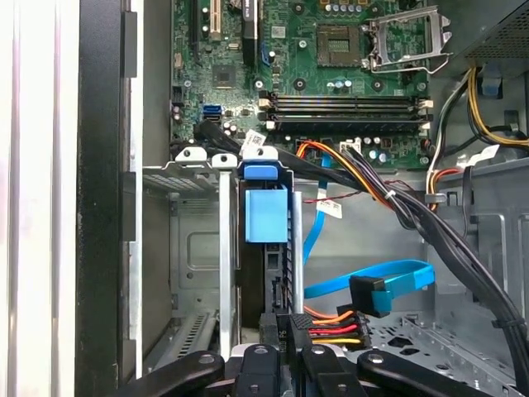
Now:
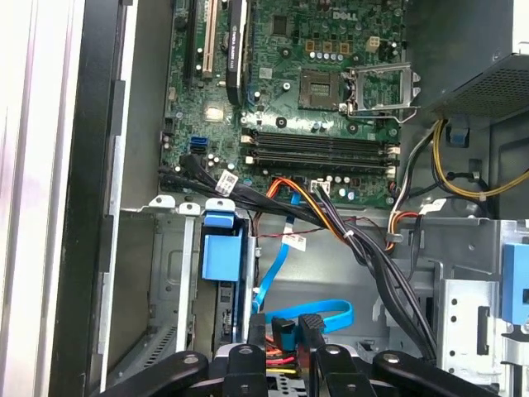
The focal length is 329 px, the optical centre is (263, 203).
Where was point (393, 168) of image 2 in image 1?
[427, 122]
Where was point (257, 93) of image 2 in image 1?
[272, 53]
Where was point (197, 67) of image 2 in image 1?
[204, 28]
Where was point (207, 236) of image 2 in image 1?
[247, 191]
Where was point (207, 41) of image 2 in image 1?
[212, 1]
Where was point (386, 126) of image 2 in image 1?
[413, 81]
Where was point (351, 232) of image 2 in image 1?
[393, 192]
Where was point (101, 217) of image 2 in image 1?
[121, 175]
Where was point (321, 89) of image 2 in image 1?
[340, 45]
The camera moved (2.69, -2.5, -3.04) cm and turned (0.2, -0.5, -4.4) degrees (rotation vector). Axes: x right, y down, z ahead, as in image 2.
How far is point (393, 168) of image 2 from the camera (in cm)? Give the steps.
Match in image 1: (427, 122)
Lens distortion: small
Without the rotation = (427, 122) rotated by (-0.2, 0.5, 4.4) degrees = (436, 136)
Parallax in x = 436 - 393 = 43 px
Pixels from centre = 436 - 263 = 173 px
Depth = (focal length * move right - pixels from centre * move ahead) / parallax = (329 * 2.69 - 173 * (-3.04)) / 43 = (885.01 - (-525.92)) / 43 = 1410.93 / 43 = 32.8 cm
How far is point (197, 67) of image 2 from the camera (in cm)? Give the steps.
Match in image 1: (204, 28)
Lens distortion: small
Without the rotation = (204, 28) rotated by (-0.2, 0.5, 4.4) degrees = (221, 26)
Parallax in y = 26 - 67 = -41 px
Pixels from centre = 26 - 203 = -177 px
Depth = (focal length * move down - pixels from centre * move ahead) / parallax = (329 * (-2.5) - (-177) * (-3.04)) / (-41) = (-822.5 - 538.08) / (-41) = -1360.58 / (-41) = 33.2 cm
